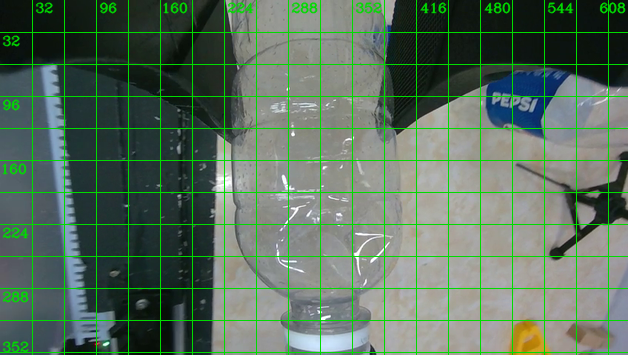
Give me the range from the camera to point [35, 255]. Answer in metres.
Approx. 0.363 m.
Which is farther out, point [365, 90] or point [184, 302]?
Point [184, 302].
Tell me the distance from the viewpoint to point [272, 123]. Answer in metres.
Approx. 0.102 m.
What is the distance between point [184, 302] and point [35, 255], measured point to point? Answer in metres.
Approx. 0.179 m.
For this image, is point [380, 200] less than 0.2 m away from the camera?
Yes.
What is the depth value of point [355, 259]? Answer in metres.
Approx. 0.099 m.
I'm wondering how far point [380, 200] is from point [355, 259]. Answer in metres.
Approx. 0.020 m.
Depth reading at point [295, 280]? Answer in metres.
Approx. 0.100 m.
